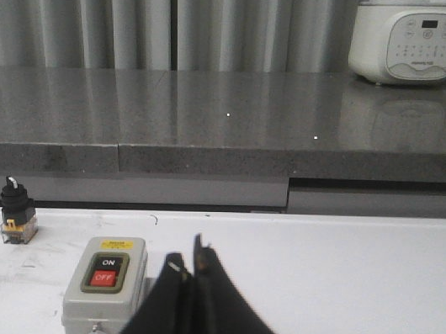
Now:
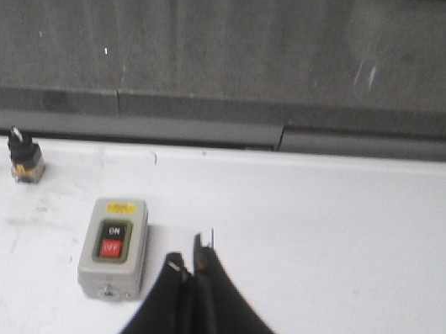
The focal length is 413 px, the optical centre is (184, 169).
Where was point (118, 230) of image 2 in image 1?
[113, 262]
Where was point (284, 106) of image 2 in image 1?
[287, 154]
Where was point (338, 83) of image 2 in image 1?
[339, 137]
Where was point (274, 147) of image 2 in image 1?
[281, 210]
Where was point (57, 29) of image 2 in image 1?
[62, 111]
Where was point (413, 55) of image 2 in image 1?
[408, 118]
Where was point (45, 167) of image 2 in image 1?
[37, 230]
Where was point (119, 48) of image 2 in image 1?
[121, 120]
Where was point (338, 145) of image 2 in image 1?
[350, 201]
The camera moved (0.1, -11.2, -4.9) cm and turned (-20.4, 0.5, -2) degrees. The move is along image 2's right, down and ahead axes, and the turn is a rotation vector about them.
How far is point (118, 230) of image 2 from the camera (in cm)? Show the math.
Match in image 1: (113, 262)
Lens distortion: small
Corrected for the turn = (113, 262) rotated by (20.4, -0.5, 2) degrees = (110, 111)
Shift in y = 111 - 230 = -119 px
Pixels from centre = 111 - 169 = -58 px
Depth = (focal length · move down - pixels from centre · move ahead) / shift = (413 · (-11.2) - (-58) · (-4.9)) / (-119) = (-4625.6 - 284.2) / (-119) = -4909.8 / (-119) = 41.3 cm
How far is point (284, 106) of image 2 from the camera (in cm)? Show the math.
Match in image 1: (287, 154)
Lens distortion: small
Corrected for the turn = (287, 154) rotated by (20.4, -0.5, 2) degrees = (294, 2)
Shift in y = 2 - 106 = -104 px
Pixels from centre = 2 - 169 = -167 px
Depth = (focal length · move down - pixels from centre · move ahead) / shift = (413 · (-11.2) - (-167) · (-4.9)) / (-104) = (-4625.6 - 818.3) / (-104) = -5443.9 / (-104) = 52.3 cm
